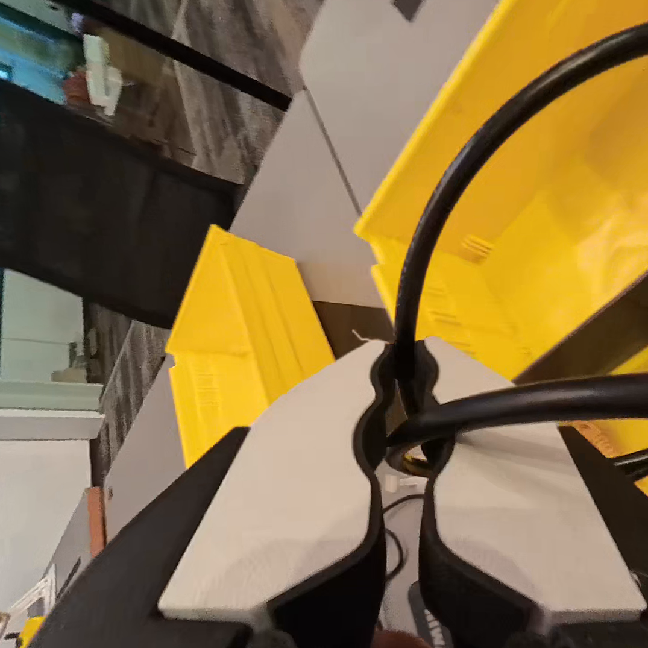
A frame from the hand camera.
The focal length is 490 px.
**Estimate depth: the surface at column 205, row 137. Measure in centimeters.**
About 325.6 cm

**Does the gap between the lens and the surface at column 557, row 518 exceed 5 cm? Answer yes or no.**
Yes

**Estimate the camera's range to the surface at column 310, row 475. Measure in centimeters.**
About 8.2 cm

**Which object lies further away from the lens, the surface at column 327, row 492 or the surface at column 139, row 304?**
The surface at column 139, row 304

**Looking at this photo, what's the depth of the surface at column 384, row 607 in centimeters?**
About 41.2 cm

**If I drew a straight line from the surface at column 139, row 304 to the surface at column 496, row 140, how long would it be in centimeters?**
About 128.7 cm

